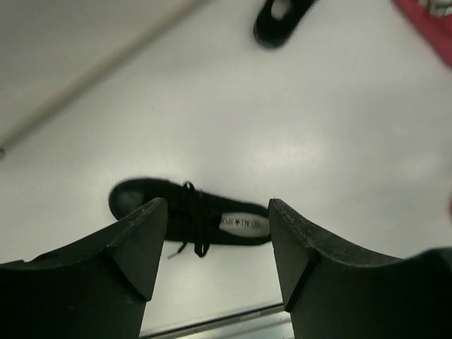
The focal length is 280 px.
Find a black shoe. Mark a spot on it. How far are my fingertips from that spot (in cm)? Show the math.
Where the fingertips would meet: at (217, 203), depth ≈ 14.9 cm
Black shoe: at (205, 219), depth ≈ 38.5 cm
Forward = object depth - fingertip depth = 38.5 - 14.9 = 23.6 cm
Right of the fingertips ≈ -2.6 cm
Down from the fingertips ≈ 4.8 cm
Straight-line distance = √(forward² + right² + down²) = √(23.6² + (-2.6)² + 4.8²) = 24.2 cm
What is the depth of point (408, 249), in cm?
46.5
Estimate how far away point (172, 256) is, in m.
0.425
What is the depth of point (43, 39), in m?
0.377
